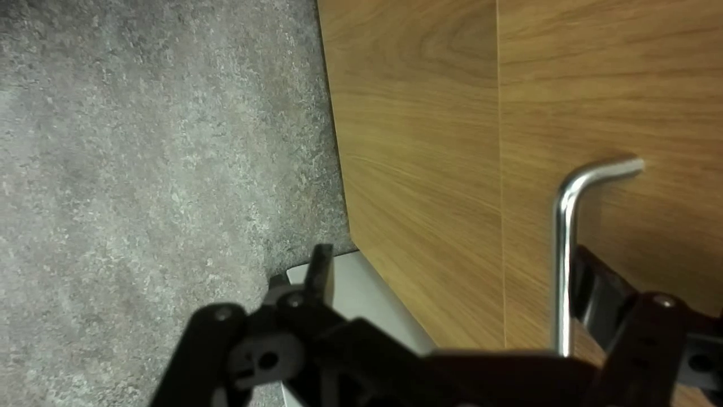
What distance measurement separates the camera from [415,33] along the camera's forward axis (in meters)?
0.380

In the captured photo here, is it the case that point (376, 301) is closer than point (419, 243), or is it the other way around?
point (419, 243)

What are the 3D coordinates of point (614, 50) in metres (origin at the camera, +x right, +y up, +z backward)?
(0.086, 0.053, -0.142)

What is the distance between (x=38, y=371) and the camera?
844 mm

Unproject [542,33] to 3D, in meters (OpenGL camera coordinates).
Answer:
(0.074, 0.071, -0.172)

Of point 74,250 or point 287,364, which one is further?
point 74,250

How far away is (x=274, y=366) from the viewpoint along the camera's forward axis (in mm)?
115

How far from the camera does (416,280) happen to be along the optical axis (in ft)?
1.733

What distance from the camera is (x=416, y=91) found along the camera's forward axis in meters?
0.407

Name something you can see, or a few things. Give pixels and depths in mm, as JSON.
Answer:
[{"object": "bright bar handle", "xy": [565, 254], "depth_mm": 153}]

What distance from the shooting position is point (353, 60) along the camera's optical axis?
1.924 feet

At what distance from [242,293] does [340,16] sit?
62.3 cm

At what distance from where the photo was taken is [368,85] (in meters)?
0.544

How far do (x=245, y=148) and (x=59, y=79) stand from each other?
1.105 ft

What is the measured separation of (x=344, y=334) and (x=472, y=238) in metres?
0.283

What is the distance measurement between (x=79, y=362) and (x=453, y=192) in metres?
0.901

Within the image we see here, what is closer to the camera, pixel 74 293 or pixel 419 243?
pixel 419 243

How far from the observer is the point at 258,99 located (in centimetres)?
84.1
